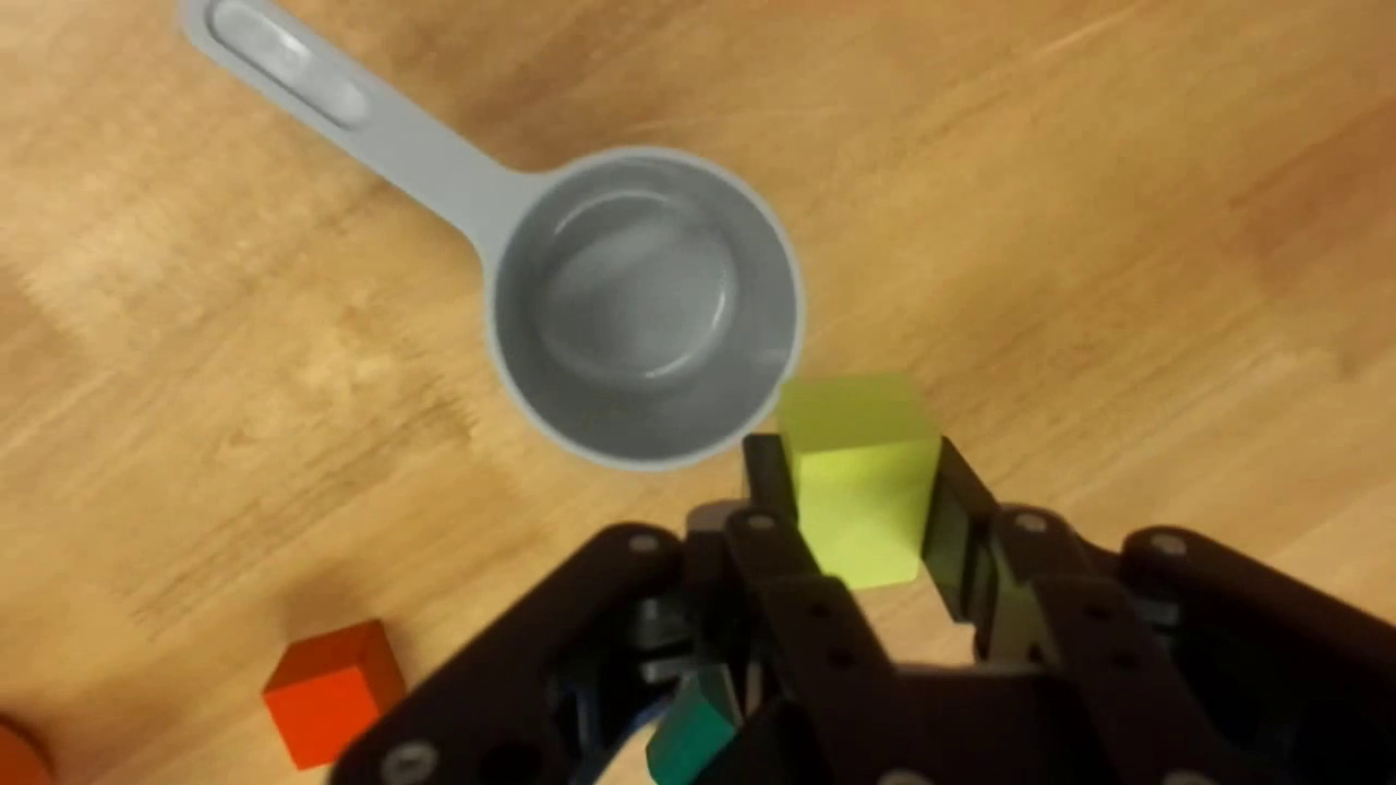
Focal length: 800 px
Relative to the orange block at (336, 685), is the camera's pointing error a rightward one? yes
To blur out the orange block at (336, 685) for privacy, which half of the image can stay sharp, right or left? right
